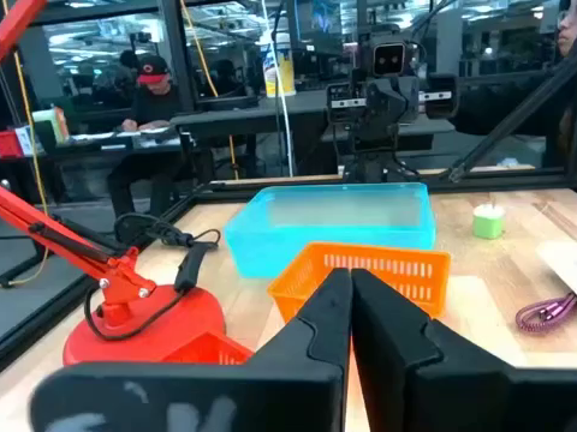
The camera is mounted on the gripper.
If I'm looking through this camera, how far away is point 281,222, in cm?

64.1cm

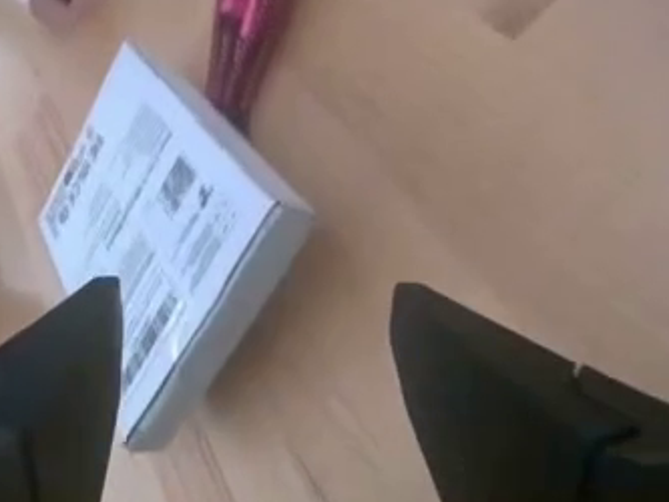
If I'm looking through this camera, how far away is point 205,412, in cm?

20.4cm

